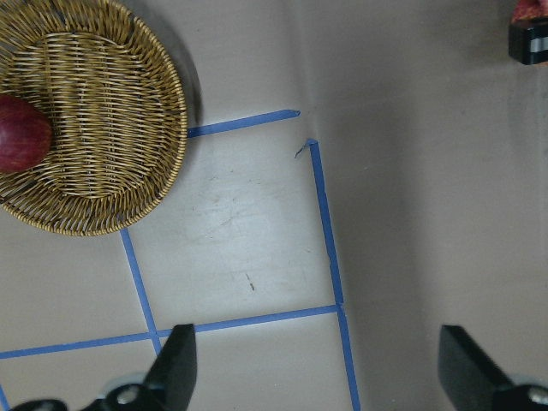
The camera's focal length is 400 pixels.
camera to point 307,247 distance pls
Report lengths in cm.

Approximately 46.3 centimeters.

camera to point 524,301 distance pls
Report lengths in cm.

Approximately 47.4 centimeters.

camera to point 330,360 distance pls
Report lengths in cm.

Approximately 49.8 centimeters.

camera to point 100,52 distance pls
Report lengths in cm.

Approximately 41.0 centimeters.

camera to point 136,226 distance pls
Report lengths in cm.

Approximately 46.5 centimeters.

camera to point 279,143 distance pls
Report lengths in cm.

Approximately 43.5 centimeters.

